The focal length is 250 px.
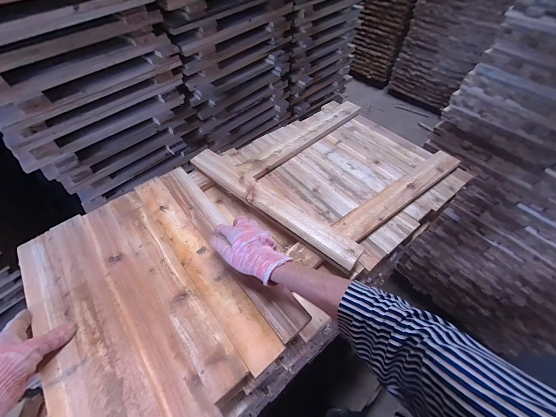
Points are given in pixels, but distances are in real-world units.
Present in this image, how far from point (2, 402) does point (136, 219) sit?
0.326 metres

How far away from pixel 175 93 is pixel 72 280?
26.31 inches

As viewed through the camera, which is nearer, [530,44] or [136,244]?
[136,244]

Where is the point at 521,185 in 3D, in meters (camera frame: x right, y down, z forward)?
(0.999, -0.096, 1.012)

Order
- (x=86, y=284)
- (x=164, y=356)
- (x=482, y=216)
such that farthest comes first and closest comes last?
(x=482, y=216), (x=86, y=284), (x=164, y=356)

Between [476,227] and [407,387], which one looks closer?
[407,387]

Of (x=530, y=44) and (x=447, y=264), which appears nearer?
(x=530, y=44)

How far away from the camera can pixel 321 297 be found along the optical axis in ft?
1.159

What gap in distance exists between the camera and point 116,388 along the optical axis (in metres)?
0.358

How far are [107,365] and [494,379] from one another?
48.3 centimetres

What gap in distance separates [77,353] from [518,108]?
1506 mm

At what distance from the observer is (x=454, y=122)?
1116 millimetres

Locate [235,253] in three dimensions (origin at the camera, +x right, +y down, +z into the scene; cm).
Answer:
(-7.2, 7.7, 41.6)

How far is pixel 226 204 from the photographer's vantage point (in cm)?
61.7

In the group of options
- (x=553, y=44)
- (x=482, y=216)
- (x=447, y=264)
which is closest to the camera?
(x=553, y=44)

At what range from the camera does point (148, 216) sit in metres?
0.550

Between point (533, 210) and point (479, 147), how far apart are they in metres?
0.327

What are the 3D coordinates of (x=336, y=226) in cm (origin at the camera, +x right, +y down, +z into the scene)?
(13.0, 4.0, 55.2)

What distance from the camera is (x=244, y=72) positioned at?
101.0 cm

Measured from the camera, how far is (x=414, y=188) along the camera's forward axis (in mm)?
622

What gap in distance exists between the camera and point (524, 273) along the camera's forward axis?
1.127m

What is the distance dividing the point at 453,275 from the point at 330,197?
4.100ft

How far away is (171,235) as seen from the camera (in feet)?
1.699
